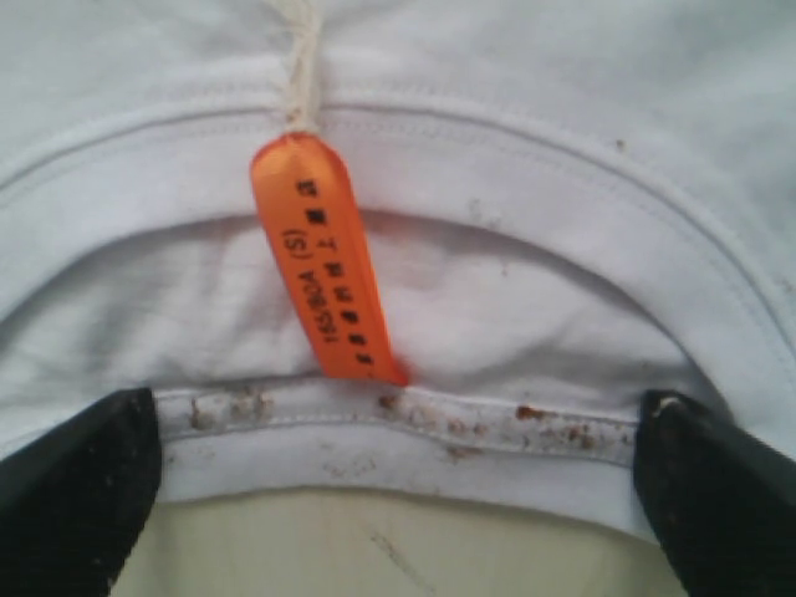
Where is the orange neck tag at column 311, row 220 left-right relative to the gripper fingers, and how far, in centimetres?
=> 1.5 cm left.
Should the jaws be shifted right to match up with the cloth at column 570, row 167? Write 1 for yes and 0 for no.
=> 1
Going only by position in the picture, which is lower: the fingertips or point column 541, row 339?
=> The fingertips.
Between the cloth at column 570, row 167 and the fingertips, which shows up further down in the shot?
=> The fingertips.
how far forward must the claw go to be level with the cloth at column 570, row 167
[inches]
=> ~0.2 in.
